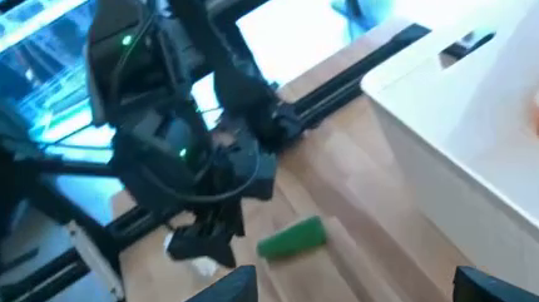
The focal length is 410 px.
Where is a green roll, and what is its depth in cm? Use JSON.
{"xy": [303, 236], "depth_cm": 59.8}
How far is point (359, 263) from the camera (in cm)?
56.2
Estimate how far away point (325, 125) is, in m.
0.777
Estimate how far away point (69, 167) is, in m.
0.630
